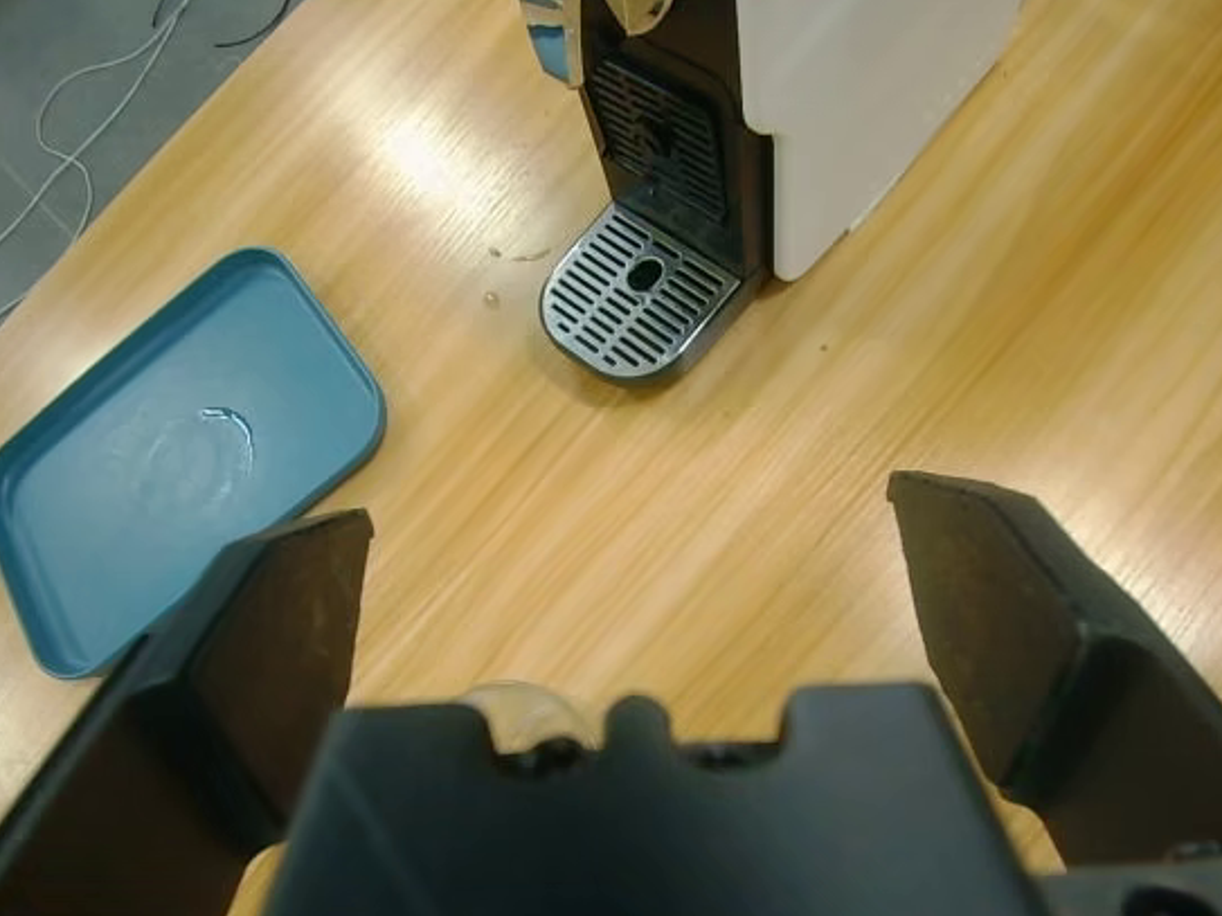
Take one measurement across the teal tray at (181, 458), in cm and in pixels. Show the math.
True size ≈ 24.3 cm
Opposite edges: (7, 589), (336, 326)
Size in pixels = √((336 - 7)² + (589 - 326)²) = 421 px
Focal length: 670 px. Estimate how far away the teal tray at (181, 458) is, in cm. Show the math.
Depth = focal length × true size / size in pixels = 670 × 24.3 / 421 = 38.7 cm
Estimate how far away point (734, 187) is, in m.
0.262
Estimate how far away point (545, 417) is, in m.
0.345
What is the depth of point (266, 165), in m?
0.425
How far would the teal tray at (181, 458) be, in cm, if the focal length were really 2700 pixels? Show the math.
Depth = focal length × true size / size in pixels = 2700 × 24.3 / 421 = 155.8 cm
